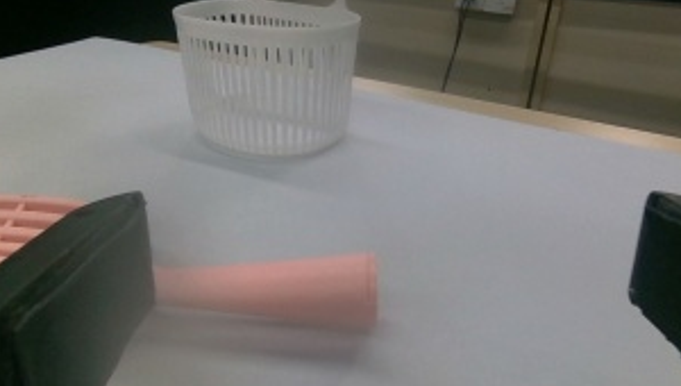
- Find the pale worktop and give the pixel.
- (500,232)
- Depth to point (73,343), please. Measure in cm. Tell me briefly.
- The z-distance from the camera to point (73,343) is 6.6 cm.
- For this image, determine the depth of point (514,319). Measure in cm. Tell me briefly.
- Relative to the camera, point (514,319) sits at a depth of 22.2 cm.
